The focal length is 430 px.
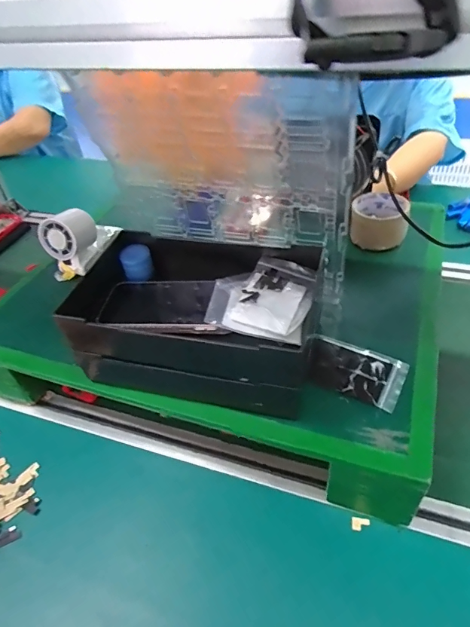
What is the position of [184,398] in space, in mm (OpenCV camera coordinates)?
(-56, 93, 473)

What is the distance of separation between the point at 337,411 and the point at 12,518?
40.0 centimetres

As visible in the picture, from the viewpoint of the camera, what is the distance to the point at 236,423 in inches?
18.09

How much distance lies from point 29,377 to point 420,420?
1.536ft

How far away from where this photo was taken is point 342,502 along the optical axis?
0.479m

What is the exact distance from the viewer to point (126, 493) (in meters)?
0.530

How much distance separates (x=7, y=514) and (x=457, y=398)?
584 mm

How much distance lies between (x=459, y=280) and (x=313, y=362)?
0.373 m

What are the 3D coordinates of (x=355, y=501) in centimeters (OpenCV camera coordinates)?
(13.3, 20.8, 47.4)

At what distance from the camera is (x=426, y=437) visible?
0.418 metres

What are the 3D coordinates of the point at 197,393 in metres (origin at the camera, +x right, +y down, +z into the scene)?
(-0.040, 0.087, 0.465)

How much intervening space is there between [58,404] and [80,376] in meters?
0.141

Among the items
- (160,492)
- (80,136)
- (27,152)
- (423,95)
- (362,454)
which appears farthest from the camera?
(80,136)

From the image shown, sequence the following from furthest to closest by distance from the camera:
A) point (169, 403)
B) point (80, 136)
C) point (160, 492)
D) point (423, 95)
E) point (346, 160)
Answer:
point (80, 136) → point (423, 95) → point (160, 492) → point (169, 403) → point (346, 160)

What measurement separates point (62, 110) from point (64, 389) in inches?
43.91

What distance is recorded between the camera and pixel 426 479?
38.9 cm

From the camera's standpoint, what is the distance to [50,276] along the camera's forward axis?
0.649 meters

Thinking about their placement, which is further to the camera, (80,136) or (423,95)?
(80,136)

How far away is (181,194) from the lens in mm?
472

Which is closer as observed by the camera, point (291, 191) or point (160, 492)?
point (291, 191)

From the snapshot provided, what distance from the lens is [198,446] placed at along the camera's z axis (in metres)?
0.557

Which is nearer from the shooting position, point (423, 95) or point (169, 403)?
point (169, 403)

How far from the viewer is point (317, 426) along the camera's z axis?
437mm
